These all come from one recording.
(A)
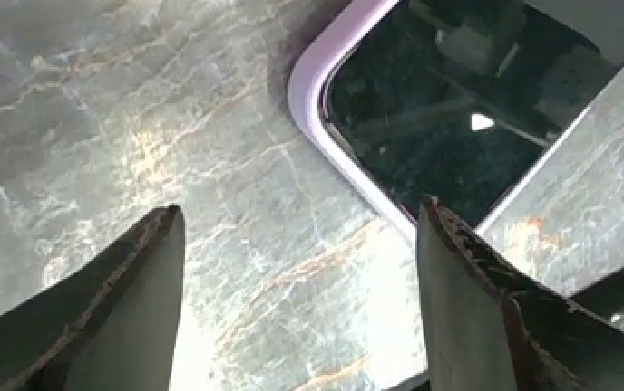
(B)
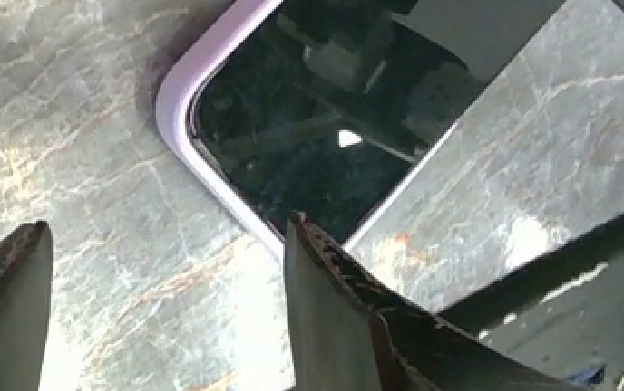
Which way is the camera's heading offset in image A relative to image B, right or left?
Left.

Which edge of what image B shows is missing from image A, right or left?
Right.

